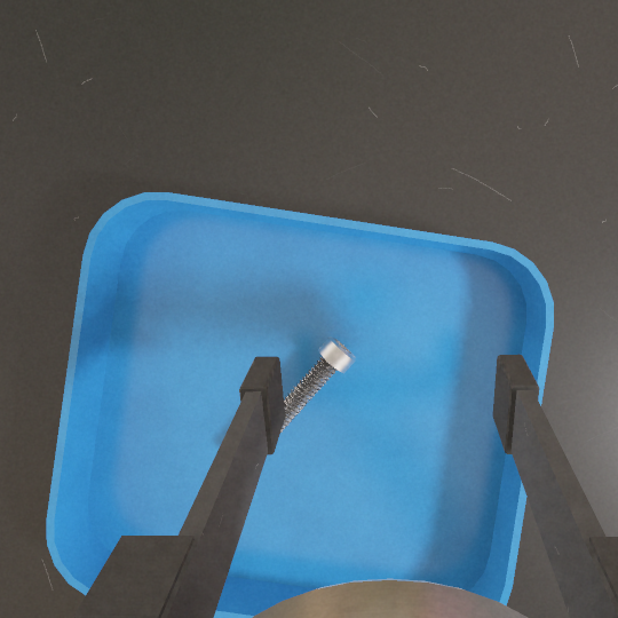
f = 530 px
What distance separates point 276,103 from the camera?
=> about 240 millimetres
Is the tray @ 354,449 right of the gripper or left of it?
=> left
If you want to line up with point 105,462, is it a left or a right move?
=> left
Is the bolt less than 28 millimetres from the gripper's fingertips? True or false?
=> false
